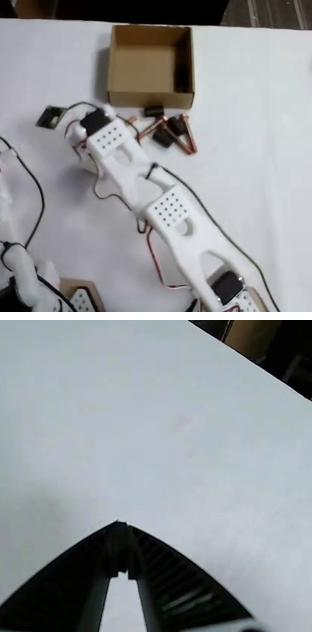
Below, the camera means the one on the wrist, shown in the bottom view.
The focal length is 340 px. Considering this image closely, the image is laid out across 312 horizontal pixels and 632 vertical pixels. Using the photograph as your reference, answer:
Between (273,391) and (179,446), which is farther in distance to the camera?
(273,391)

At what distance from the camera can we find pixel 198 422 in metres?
0.308

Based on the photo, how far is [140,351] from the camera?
35.4 cm

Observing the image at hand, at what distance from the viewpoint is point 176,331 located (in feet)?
1.306

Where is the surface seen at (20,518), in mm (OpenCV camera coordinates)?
(-83, 26, 207)

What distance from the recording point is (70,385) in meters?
0.292

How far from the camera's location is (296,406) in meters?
0.368

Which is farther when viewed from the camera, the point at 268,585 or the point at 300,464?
the point at 300,464

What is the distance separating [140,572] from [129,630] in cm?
9.3

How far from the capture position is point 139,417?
292 millimetres

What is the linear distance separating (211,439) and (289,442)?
8.2 cm

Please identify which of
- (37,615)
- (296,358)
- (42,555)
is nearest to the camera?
(37,615)

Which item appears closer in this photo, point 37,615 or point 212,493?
point 37,615

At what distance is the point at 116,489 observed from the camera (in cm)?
23.9

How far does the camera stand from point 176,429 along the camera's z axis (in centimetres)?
29.5

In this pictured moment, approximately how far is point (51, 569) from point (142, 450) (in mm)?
175

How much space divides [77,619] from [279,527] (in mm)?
208

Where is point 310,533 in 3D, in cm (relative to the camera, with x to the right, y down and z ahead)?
(11.7, 4.3, 26.5)

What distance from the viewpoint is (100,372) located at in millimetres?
314

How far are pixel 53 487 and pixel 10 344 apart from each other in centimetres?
16.1

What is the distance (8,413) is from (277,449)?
230 mm

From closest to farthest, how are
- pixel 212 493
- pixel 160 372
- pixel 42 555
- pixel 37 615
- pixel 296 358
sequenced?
pixel 37 615, pixel 42 555, pixel 212 493, pixel 160 372, pixel 296 358

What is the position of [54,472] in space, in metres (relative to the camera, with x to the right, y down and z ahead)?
(-0.070, -0.002, 0.233)
